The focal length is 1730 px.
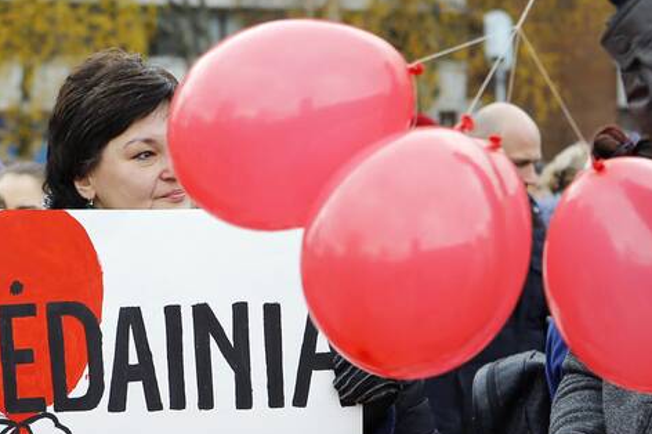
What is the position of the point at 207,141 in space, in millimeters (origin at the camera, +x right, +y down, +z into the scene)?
(-181, -115, 2654)

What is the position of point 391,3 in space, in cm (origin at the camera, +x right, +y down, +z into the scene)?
(133, -432, 3543)

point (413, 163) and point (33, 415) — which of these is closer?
point (413, 163)

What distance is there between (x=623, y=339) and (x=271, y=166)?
588 mm

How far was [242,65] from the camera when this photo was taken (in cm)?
268

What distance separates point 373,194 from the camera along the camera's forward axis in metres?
2.39

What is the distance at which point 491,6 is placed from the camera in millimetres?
34694

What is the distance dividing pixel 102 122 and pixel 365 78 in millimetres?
1103

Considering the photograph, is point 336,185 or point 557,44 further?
point 557,44

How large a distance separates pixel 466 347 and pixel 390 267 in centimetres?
20

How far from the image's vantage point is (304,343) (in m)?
3.48

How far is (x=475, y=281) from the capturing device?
2.39m

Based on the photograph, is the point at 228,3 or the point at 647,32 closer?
the point at 647,32

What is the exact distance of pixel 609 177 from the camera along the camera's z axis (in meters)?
2.60

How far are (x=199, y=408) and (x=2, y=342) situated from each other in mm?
411

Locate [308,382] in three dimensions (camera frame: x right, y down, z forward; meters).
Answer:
(-0.03, 0.33, 3.47)

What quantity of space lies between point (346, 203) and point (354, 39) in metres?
0.41

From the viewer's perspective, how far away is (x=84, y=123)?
12.0 feet

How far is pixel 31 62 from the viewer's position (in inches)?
1445

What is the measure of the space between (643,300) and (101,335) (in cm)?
130

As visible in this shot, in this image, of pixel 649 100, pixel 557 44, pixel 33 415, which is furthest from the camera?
pixel 557 44

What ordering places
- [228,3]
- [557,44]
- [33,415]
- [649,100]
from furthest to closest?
[228,3], [557,44], [33,415], [649,100]

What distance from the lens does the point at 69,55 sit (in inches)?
1453
